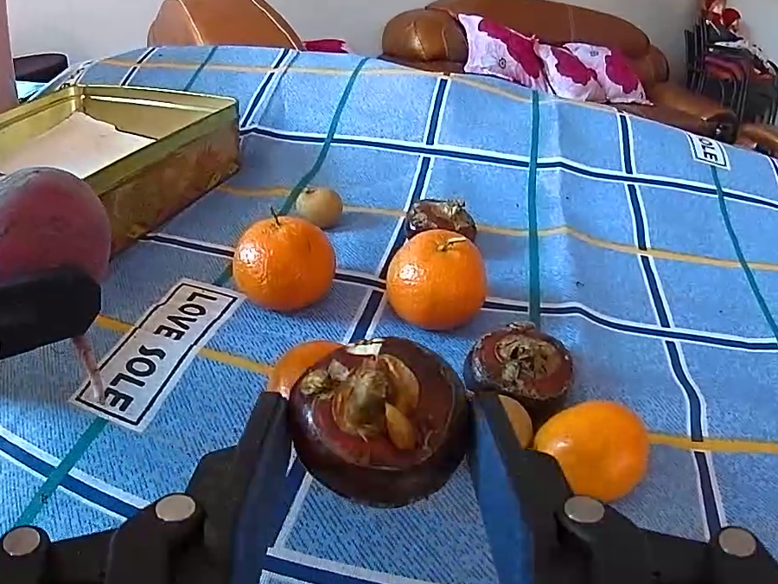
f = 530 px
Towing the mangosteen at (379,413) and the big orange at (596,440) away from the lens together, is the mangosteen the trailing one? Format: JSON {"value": "yes"}
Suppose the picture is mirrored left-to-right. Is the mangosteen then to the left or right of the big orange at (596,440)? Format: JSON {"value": "right"}
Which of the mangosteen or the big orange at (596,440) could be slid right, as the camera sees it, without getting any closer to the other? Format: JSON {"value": "the big orange"}
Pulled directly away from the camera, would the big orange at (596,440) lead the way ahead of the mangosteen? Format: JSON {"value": "yes"}
